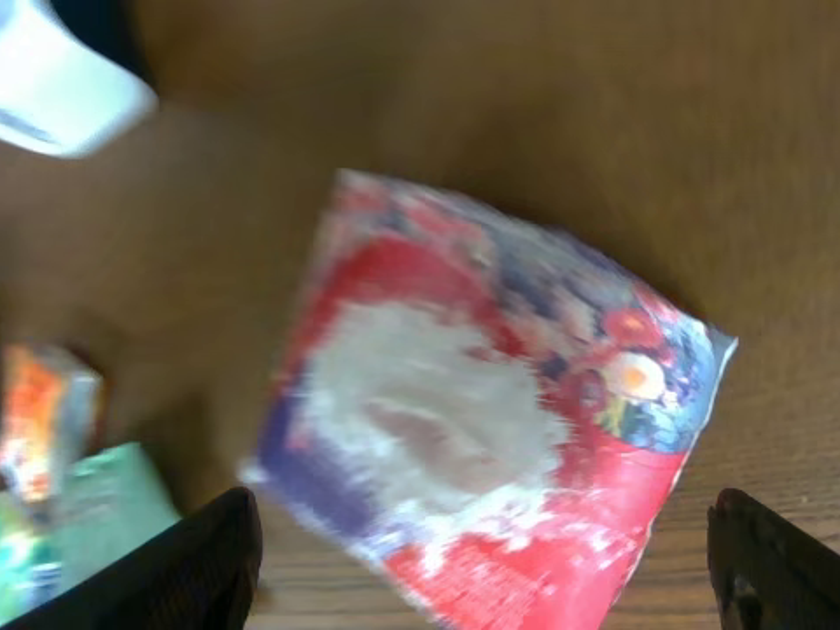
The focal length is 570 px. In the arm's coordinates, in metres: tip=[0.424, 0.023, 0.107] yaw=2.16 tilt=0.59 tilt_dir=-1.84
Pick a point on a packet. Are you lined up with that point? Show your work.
Packet: at (494, 394)
Going straight down, the gripper lands at: (567, 448)
Offset right in the image ~ -0.021 m
Offset up in the image ~ 0.013 m
Image right, in the arm's axes = (cos(yaw), sin(yaw)) = (cos(2.16), sin(2.16)) = (-0.556, 0.831)
Image up, in the arm's axes = (-sin(yaw), cos(yaw)) = (-0.831, -0.556)
Move = offset right * image right + offset up * image up = -0.021 * (-0.556, 0.831) + 0.013 * (-0.831, -0.556) = (0.001, -0.025) m
Target = tip + move = (0.424, 0.023) + (0.001, -0.025) = (0.425, -0.002) m
Length of the move = sqrt(0.001**2 + (-0.025)**2) = 0.025 m
Lined up (within 0.02 m)? 0.025 >= 0.02, so no
